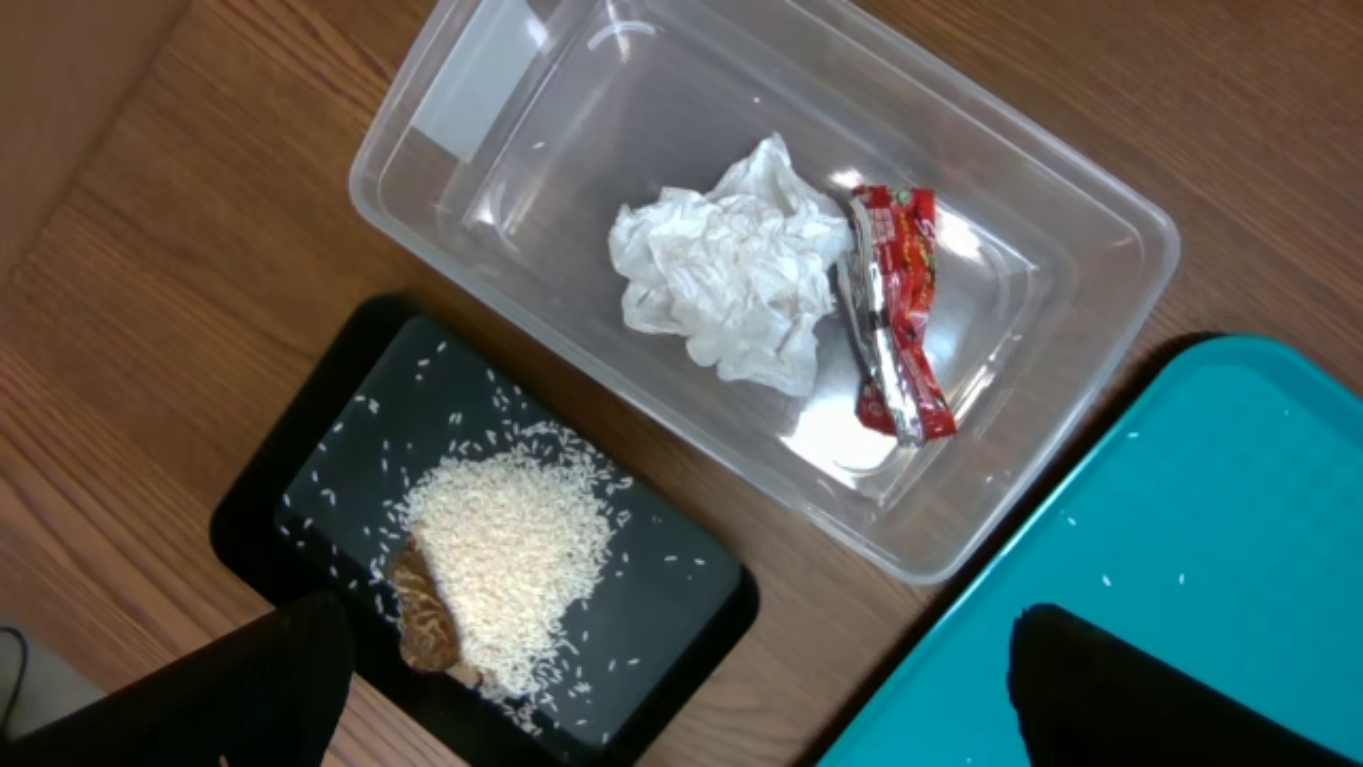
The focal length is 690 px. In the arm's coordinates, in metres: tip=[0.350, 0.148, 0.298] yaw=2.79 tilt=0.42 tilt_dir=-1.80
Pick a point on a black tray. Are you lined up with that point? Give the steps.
Black tray: at (669, 614)
Going straight down, the gripper lands at: (710, 444)
Offset right in the image ≈ -0.024 m
Offset up in the image ≈ -0.113 m
Image right, in the arm's axes = (cos(yaw), sin(yaw)) = (cos(2.79), sin(2.79)) = (-0.939, 0.344)
Image up, in the arm's axes = (-sin(yaw), cos(yaw)) = (-0.344, -0.939)
Move = offset right × image right + offset up × image up = -0.024 × (-0.939, 0.344) + (-0.113) × (-0.344, -0.939) = (0.061, 0.098) m
Goal = tip + move = (0.350, 0.148) + (0.061, 0.098) = (0.411, 0.246) m
Distance to move = √(0.061² + 0.098²) = 0.115 m
Lined up (within 0.02 m)? 0.115 ≥ 0.02, so no
